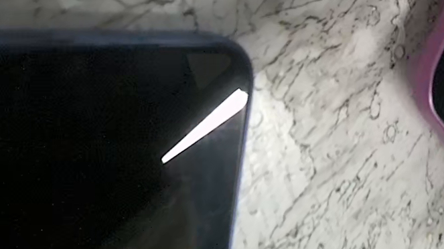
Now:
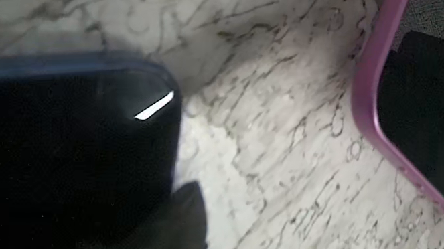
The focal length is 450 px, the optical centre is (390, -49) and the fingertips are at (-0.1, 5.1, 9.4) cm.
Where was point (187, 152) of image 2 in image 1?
[254, 120]
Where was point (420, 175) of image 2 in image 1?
out of view
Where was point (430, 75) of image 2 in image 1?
out of view
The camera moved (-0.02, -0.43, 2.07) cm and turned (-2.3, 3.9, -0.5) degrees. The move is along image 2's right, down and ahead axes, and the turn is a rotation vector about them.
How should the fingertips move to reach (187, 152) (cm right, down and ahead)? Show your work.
Match in image 1: (254, 120)
Lens distortion: small
Corrected for the turn = (254, 120) rotated by (2.3, -3.9, 0.5) degrees = (221, 102)
Parallax in y = 102 - 152 = -50 px
Pixels from centre = 102 - (-49) = 151 px
Depth = (focal length * move down - pixels from centre * move ahead) / parallax = (450 * (-0.43) - 151 * 2.07) / (-50) = (-193.5 - 312.57) / (-50) = -506.07 / (-50) = 10.1 cm
Right of the camera ~ -4.6 cm
Down from the camera ~ 4.2 cm
From the fingertips = (right, down, depth) - fingertips = (-4.6, 4.2, 10.1) - (-0.1, 5.1, 9.4) = (-4.5, -0.9, 0.7) cm
If I closed now, would that point be between the fingertips? maybe
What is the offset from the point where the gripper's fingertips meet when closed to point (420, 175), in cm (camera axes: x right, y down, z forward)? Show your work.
Match in image 1: out of view, so can't triangulate
Depth ~ 14.1 cm
Right of the camera ~ 0.9 cm
Down from the camera ~ 6.5 cm
From the fingertips = (right, down, depth) - fingertips = (0.9, 6.5, 14.1) - (-0.1, 5.1, 9.4) = (1.0, 1.4, 4.7) cm
If I closed now, would that point be between the fingertips? no
